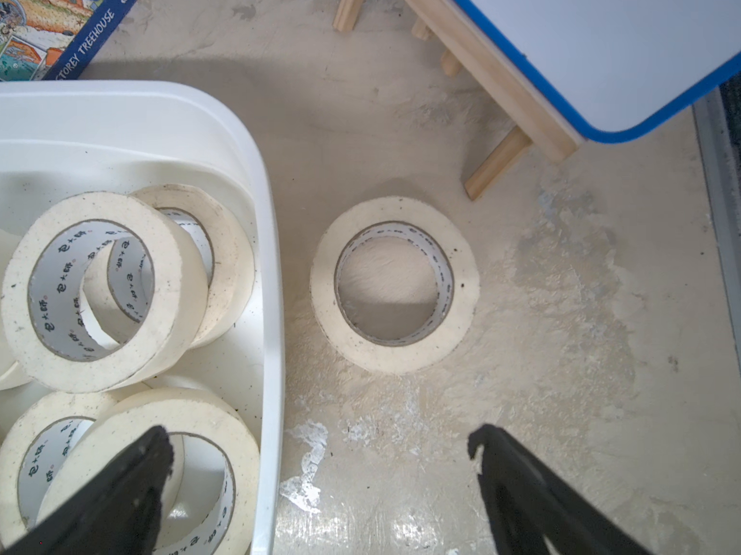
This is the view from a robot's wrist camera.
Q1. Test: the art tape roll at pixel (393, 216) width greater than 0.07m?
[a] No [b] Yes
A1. b

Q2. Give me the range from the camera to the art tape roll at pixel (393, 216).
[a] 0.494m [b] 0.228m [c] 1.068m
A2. b

